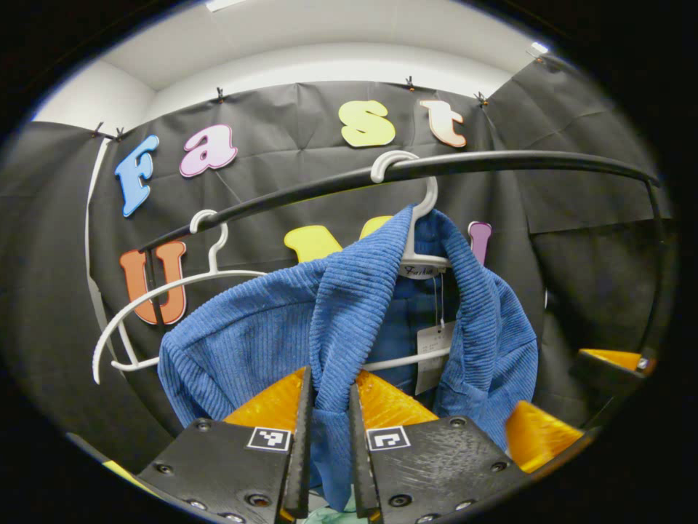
* **the white paper tag at x=431, y=346 distance from viewpoint:** 17.6 cm
* **the blue ribbed garment at x=246, y=343 distance from the white paper tag at x=431, y=346:** 14.4 cm
* **the spot at pixel x=320, y=126 z-depth:** 61.3 cm
* **the blue ribbed garment at x=246, y=343 depth estimate:** 12.8 cm
